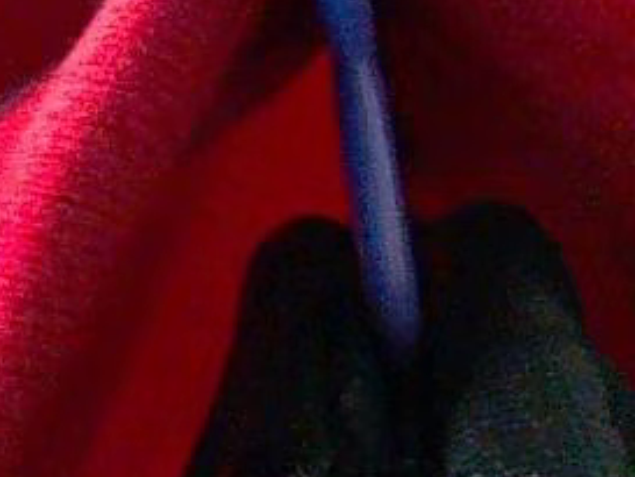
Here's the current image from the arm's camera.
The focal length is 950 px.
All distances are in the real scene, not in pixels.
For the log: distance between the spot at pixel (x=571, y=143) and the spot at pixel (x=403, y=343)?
They're about 2.6 cm apart.

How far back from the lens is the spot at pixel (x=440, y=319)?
Roughly 7.3 cm.

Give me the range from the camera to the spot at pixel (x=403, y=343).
Roughly 7.2 cm from the viewpoint.

